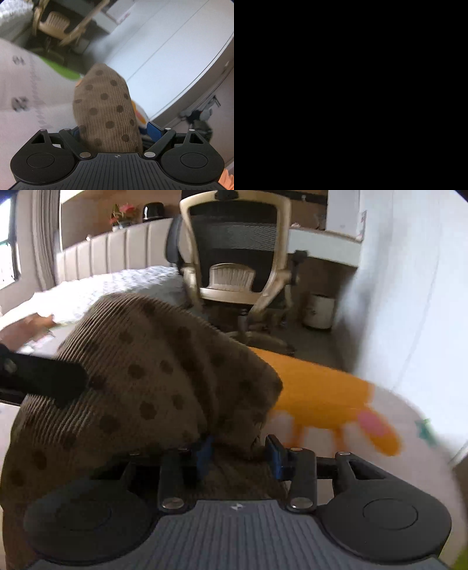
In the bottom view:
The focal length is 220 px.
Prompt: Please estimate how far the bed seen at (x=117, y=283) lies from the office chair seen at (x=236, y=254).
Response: 550 mm.

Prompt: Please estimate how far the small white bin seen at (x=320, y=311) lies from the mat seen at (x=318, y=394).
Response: 1495 mm.

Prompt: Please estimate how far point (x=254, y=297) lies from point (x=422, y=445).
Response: 814 mm.

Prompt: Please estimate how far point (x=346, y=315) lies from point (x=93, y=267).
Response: 1781 mm.

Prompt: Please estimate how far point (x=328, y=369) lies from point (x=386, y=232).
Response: 890 mm.

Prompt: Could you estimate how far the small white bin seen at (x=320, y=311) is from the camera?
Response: 1483 mm.

